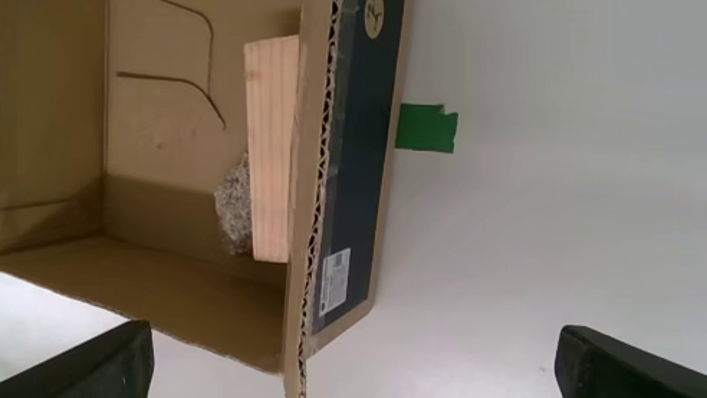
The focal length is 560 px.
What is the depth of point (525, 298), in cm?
30.8
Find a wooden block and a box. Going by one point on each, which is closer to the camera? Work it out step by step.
Wooden block: pixel (270, 59), depth: about 30.3 cm
Box: pixel (43, 95), depth: about 37.4 cm
Comparison: 30.3 < 37.4
Answer: wooden block
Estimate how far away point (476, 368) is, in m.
0.328
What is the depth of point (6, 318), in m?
0.543
